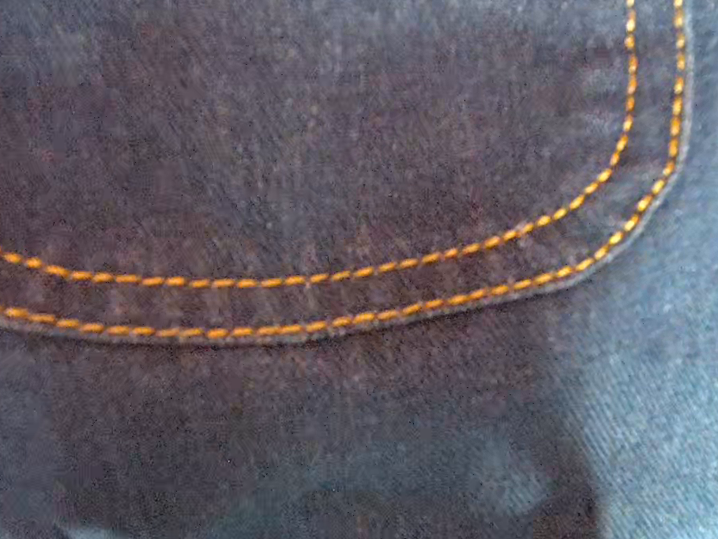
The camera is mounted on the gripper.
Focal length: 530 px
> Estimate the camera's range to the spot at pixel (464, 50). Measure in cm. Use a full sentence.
The spot at pixel (464, 50) lies at roughly 8.3 centimeters from the camera.
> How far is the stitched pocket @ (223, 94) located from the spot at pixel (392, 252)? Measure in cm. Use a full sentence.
distance from the stitched pocket @ (223, 94) to the spot at pixel (392, 252) is roughly 3.5 centimeters
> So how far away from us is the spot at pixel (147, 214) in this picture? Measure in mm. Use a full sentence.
From the viewpoint of this photo, the spot at pixel (147, 214) is 85 millimeters away.
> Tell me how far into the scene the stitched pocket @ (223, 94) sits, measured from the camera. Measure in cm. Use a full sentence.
Seen from the camera, the stitched pocket @ (223, 94) lies at a depth of 8.2 centimeters.
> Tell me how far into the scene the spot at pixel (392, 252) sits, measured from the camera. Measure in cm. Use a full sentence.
Along the camera's viewing axis, the spot at pixel (392, 252) is 8.9 centimeters out.
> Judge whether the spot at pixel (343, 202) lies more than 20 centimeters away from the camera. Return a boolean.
false
